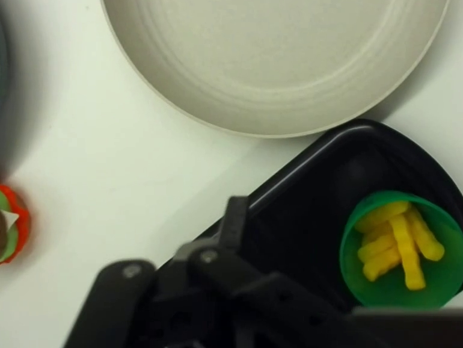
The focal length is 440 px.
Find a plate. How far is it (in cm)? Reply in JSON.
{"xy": [275, 27], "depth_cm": 33.4}
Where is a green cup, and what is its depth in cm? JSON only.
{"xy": [387, 292], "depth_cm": 30.3}
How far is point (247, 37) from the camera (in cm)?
33.7
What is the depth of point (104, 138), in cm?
37.0
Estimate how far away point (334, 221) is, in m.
0.355
